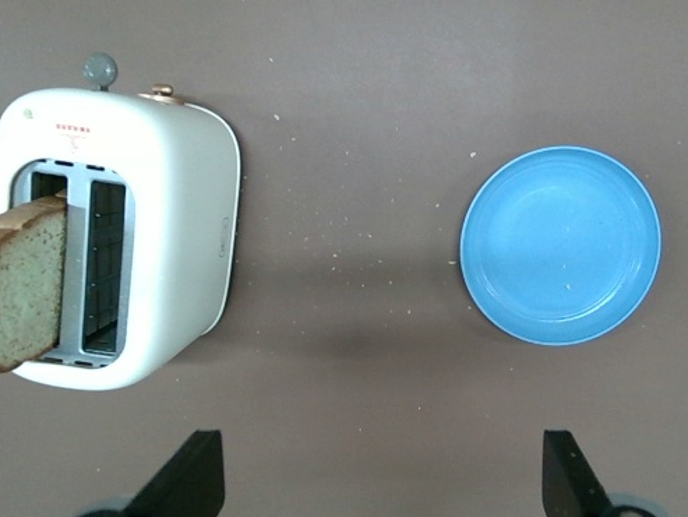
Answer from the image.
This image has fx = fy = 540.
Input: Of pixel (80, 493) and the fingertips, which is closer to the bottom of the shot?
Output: Pixel (80, 493) is nearer the bottom of the shot than the fingertips.
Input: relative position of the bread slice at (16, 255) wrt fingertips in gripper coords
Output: In the tool frame, the bread slice at (16, 255) is offset from the fingertips by 24.6 cm to the left, 3.5 cm up and 17.9 cm forward.
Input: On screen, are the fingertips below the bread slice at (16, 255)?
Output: Yes.
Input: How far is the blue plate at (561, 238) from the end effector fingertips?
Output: Distance from the claw tips to the blue plate is estimated at 41.6 cm.
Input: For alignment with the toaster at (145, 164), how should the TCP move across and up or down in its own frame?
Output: The in-plane displacement from the gripper axis to the toaster at (145, 164) amounts to 18.2 cm to the left and 9.4 cm up.
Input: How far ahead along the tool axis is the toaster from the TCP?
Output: The remaining forward travel before the fingers are even with the toaster is 22.3 cm.
